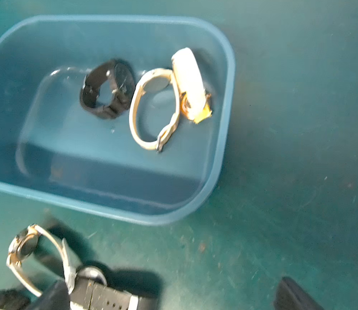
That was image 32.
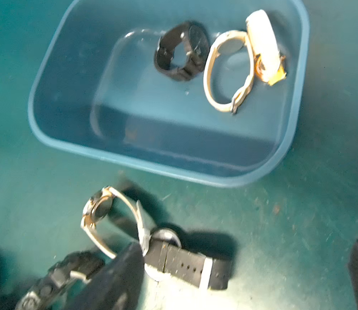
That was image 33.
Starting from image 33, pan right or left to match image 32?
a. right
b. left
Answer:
a
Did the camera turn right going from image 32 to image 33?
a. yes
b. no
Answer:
b
